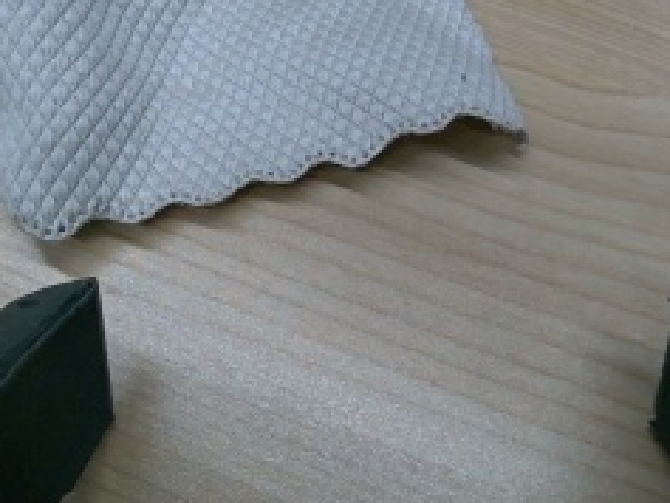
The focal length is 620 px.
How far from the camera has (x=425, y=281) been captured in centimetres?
10.6

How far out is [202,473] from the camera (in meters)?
0.091

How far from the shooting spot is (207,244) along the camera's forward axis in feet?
0.363

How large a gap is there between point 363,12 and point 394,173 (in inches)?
1.53

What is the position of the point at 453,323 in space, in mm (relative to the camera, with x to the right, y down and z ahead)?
(20, 12, 102)

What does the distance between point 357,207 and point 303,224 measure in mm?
10

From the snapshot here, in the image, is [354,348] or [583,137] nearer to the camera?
[354,348]

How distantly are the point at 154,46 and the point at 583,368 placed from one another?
105 millimetres

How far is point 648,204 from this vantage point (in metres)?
0.113

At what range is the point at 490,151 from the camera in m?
0.120

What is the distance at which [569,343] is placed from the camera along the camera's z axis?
101mm

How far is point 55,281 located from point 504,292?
0.078m

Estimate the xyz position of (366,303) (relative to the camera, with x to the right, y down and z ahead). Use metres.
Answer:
(0.005, 0.009, 0.104)

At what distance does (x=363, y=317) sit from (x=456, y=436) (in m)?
0.024

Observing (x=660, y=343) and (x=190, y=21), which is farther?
(x=190, y=21)

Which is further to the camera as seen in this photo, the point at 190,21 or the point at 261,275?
the point at 190,21

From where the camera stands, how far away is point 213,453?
0.093 metres

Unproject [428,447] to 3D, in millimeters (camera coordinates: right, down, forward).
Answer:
(14, 30, 93)

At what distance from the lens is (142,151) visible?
0.119 m

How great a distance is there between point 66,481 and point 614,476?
7.6cm

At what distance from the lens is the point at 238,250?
110mm
